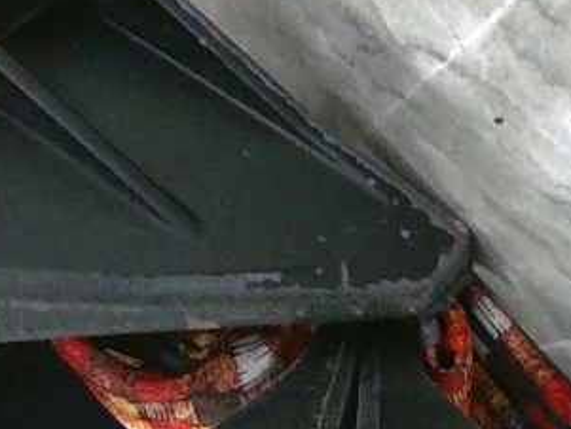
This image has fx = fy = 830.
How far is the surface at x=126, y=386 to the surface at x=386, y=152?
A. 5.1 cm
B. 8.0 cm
A
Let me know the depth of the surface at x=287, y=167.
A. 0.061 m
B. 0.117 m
B
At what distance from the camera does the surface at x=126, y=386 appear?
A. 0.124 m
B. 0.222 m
A
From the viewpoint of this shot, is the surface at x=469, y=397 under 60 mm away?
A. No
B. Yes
A
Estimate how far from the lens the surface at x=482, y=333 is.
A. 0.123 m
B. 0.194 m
A
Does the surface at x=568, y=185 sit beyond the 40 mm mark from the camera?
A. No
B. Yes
B
